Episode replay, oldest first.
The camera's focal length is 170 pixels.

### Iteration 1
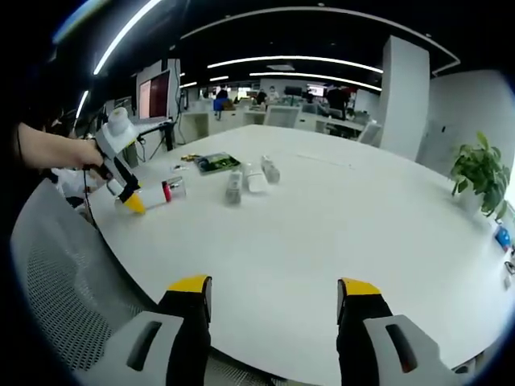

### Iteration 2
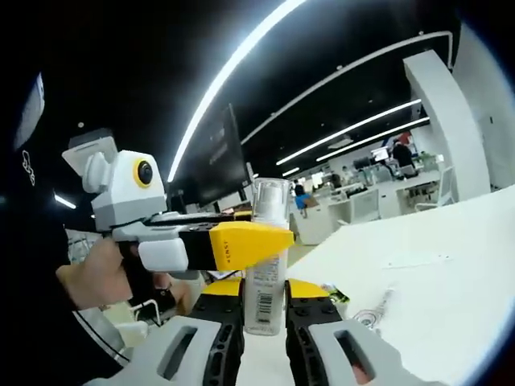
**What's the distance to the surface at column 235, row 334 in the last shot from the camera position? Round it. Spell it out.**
Five centimetres

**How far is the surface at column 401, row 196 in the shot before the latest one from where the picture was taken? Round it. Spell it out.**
Thirty-nine centimetres


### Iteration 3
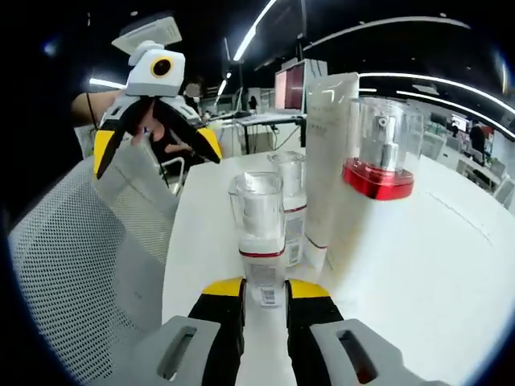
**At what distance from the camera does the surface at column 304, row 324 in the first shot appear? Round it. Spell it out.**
Fourteen centimetres

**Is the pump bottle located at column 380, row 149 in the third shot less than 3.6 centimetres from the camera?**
No

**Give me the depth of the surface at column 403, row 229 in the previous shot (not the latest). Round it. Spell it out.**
Sixty-six centimetres

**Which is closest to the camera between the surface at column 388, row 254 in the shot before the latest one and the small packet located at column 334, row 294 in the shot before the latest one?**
The small packet located at column 334, row 294 in the shot before the latest one

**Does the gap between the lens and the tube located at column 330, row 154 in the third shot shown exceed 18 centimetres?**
No

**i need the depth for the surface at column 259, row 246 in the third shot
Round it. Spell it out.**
Nine centimetres

